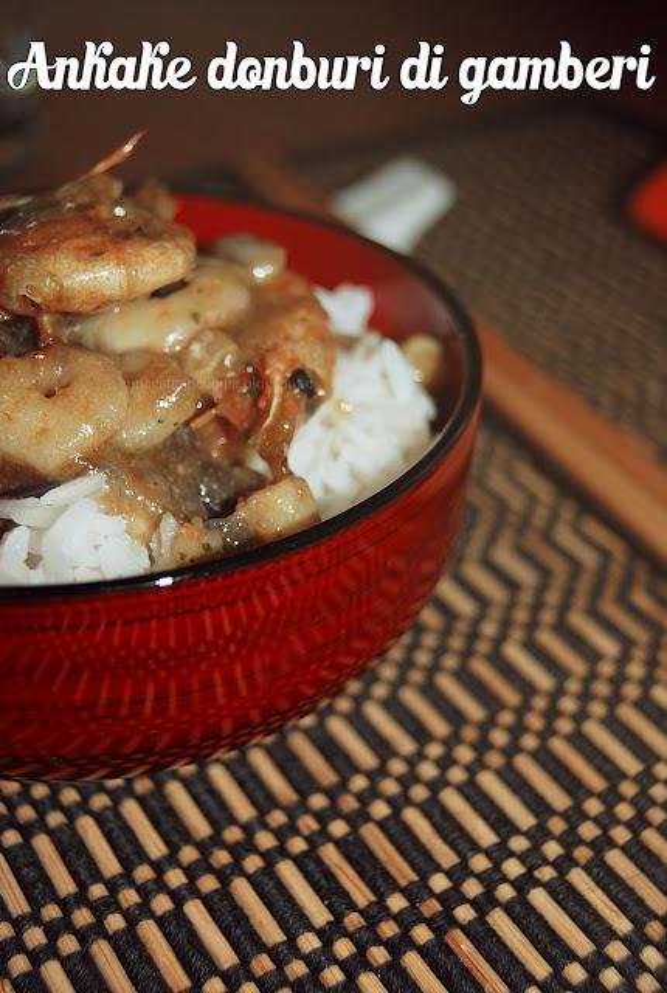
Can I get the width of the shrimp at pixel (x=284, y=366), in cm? 1.8 centimeters.
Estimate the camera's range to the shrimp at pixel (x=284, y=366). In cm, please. 37.6 centimeters.
